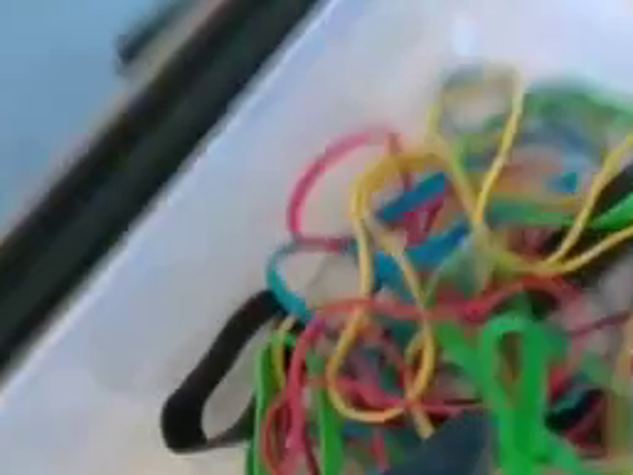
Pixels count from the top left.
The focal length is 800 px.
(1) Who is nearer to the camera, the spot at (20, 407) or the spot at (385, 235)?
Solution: the spot at (385, 235)
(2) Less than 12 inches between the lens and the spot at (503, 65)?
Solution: yes
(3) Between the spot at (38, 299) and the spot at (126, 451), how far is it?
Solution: around 2.1 inches
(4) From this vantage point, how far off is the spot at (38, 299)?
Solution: around 10.5 inches
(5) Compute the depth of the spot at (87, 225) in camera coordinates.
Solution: around 10.4 inches
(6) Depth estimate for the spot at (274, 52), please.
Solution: around 10.5 inches
